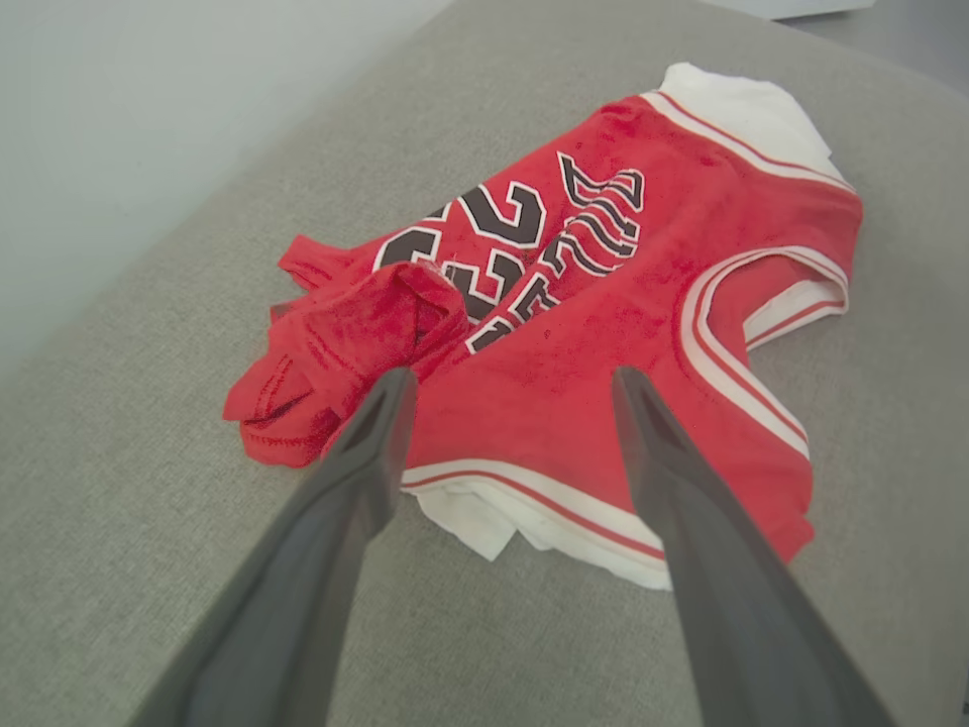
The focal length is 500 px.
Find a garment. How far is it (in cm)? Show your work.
Location: (649, 248)
Endpoints: (283, 257), (764, 342)
Apparent span = sqrt((764 - 283)**2 + (342 - 257)**2) = 488 px
Actual span ~ 26.6 cm
Depth = focal length * actual span / apparent span = 500 * 26.6 / 488 = 27.3 cm
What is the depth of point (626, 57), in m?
0.430
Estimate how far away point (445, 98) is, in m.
0.398
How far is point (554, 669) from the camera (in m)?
0.195
